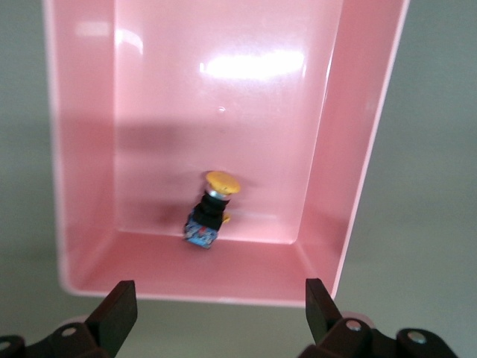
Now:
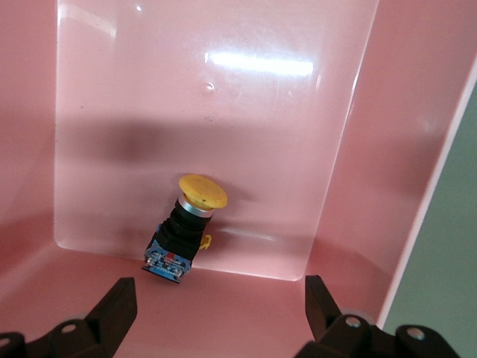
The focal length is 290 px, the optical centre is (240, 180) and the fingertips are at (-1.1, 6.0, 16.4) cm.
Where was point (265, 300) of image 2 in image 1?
[270, 257]
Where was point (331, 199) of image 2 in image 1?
[312, 181]
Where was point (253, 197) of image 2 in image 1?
[257, 184]
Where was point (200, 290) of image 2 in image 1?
[224, 253]
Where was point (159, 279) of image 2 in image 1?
[195, 246]
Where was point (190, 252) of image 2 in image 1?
[217, 225]
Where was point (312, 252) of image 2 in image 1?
[302, 221]
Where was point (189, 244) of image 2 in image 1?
[216, 219]
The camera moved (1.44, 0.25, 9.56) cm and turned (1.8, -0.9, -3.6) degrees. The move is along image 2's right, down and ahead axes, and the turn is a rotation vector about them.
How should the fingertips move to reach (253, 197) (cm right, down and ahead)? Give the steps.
In image 1: (257, 184)
Lens distortion: small
Without the rotation = (257, 184) rotated by (-1.8, 0.9, 3.6) degrees = (261, 194)
Disparity in x = 261 - 253 = 8 px, too small to triangulate
Estimated depth ≈ 24.0 cm
Right of the camera = (x - centre x) * depth / focal length = (253 - 240) * 24.0 / 290 = 1.1 cm
Down from the camera = (y - centre y) * depth / focal length = (197 - 180) * 24.0 / 290 = 1.4 cm
From the fingertips = (right, down, depth) - fingertips = (1.1, 1.4, 24.0) - (-1.1, 6.0, 16.4) = (2.2, -4.6, 7.6) cm
If I closed now, would that point be between the fingertips? no
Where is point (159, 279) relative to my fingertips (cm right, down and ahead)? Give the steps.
In image 1: (195, 246)
Lens distortion: small
Without the rotation = (195, 246) rotated by (-1.8, 0.9, 3.6) degrees = (195, 253)
Disparity in x = 195 - 159 = 36 px
Pixels from centre = 195 - 240 = -45 px
Depth = (focal length * move right - pixels from centre * move ahead) / disparity = (290 * 1.44 - (-45) * 9.56) / 36 = (417.6 - (-430.2)) / 36 = 847.8 / 36 = 23.5 cm
Right of the camera = (x - centre x) * depth / focal length = (159 - 240) * 23.5 / 290 = -6.6 cm
Down from the camera = (y - centre y) * depth / focal length = (279 - 180) * 23.5 / 290 = 8.0 cm
From the fingertips = (right, down, depth) - fingertips = (-6.6, 8.0, 23.5) - (-1.1, 6.0, 16.4) = (-5.5, 2.0, 7.1) cm
If I closed now, would that point be between the fingertips? no
